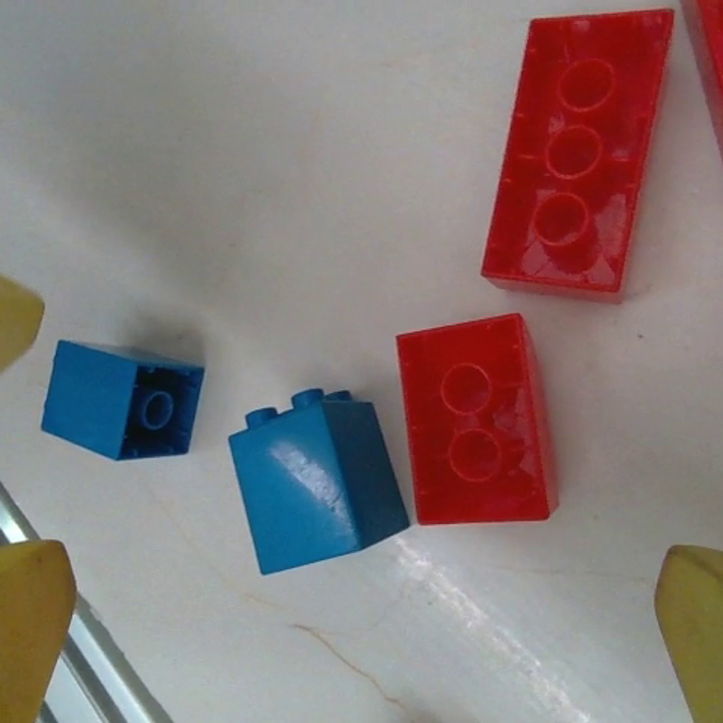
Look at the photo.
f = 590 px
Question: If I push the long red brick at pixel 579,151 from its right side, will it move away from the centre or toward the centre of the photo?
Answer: Toward the centre

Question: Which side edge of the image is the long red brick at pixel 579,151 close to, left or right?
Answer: Right

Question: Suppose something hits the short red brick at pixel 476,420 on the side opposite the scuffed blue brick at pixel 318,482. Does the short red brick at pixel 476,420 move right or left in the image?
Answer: Left

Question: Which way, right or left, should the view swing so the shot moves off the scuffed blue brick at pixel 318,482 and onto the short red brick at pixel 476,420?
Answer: Right

